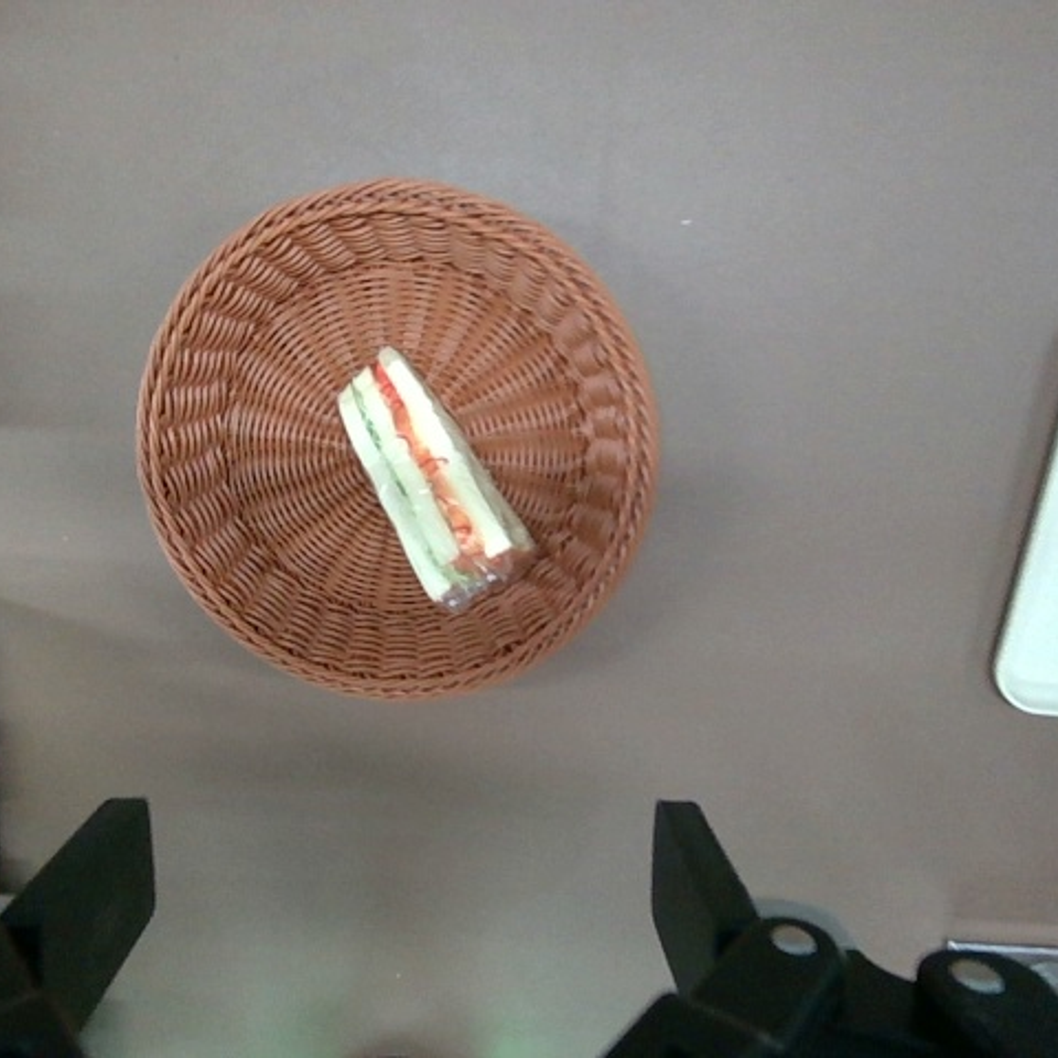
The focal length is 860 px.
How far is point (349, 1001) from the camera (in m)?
0.64
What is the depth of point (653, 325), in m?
0.51
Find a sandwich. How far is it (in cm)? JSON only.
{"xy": [433, 479], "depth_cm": 44.2}
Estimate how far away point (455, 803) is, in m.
0.60
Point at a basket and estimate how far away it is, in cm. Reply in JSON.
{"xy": [247, 419], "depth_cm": 52.0}
